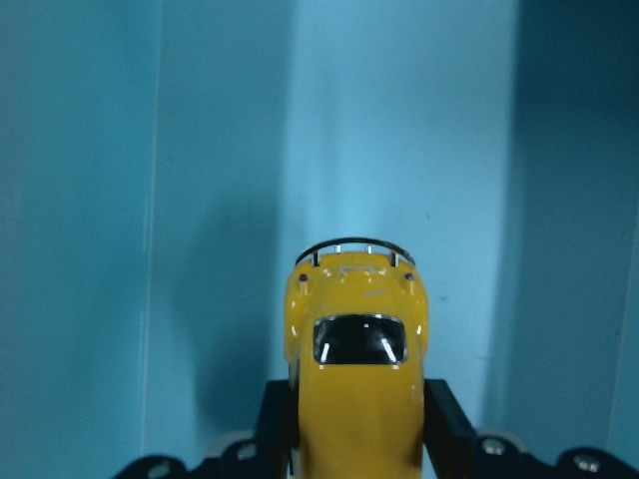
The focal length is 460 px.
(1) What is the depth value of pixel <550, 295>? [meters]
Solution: 0.21
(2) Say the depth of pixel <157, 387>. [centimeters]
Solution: 21
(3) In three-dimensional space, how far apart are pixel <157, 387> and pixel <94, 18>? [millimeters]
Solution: 155
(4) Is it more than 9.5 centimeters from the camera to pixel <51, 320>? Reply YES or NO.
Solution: YES.
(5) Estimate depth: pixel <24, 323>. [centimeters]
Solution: 13
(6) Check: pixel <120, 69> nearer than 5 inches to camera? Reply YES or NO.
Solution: NO.
